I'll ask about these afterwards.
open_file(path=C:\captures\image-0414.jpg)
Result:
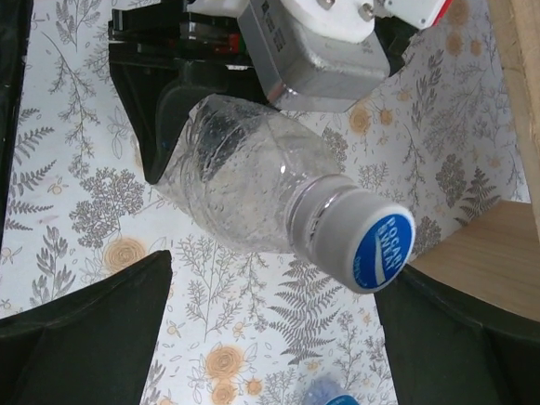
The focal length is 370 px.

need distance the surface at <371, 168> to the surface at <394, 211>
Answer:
Somewhere around 383 mm.
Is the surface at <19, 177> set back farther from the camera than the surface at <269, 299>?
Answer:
no
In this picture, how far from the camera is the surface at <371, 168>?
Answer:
I'd estimate 461 mm.
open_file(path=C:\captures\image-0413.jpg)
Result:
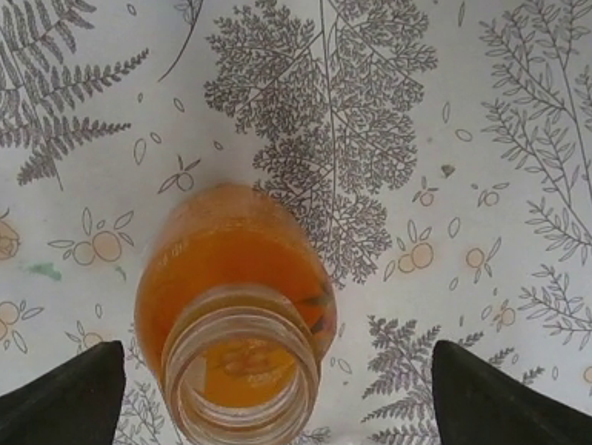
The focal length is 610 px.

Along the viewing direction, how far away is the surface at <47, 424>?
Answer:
Somewhere near 97 mm.
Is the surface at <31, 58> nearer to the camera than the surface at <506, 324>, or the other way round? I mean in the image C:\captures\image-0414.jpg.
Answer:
The nearer one is the surface at <506, 324>.
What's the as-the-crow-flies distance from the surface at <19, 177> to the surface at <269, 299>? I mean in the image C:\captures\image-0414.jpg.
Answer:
Somewhere around 287 mm.
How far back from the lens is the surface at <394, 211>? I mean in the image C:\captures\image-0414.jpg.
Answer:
It's about 93 mm away.
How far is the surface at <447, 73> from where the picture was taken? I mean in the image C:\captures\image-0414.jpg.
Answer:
Looks like 484 mm.
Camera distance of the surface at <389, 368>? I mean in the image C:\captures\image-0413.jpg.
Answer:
Around 273 mm.
